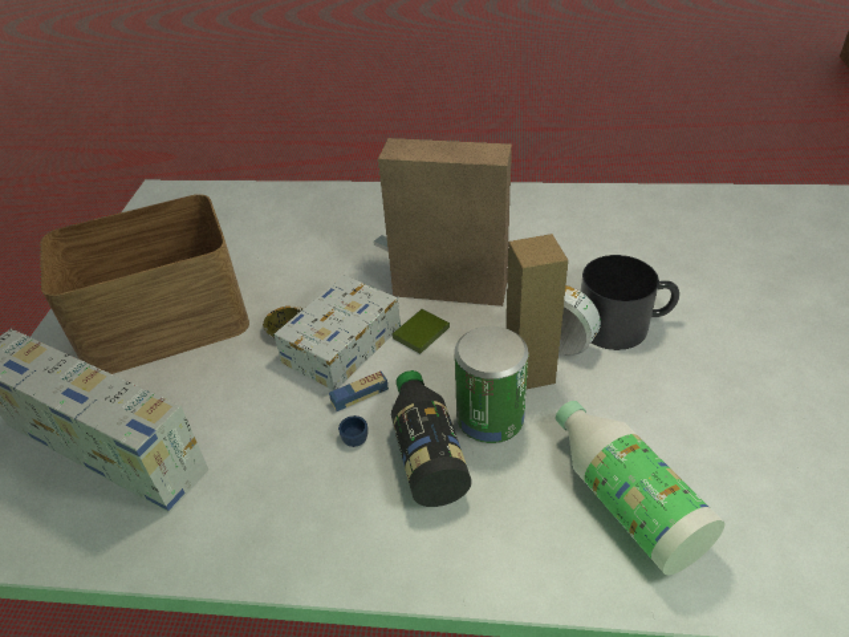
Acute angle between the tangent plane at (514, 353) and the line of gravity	90 degrees
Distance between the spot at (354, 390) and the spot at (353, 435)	5.5 cm
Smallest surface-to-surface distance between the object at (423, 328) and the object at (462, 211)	2.9 cm
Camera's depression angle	42 degrees
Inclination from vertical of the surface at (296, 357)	0 degrees
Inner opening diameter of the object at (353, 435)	2.6 cm
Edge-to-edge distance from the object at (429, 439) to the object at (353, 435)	2.8 cm
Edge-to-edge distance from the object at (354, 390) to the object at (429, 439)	2.2 cm
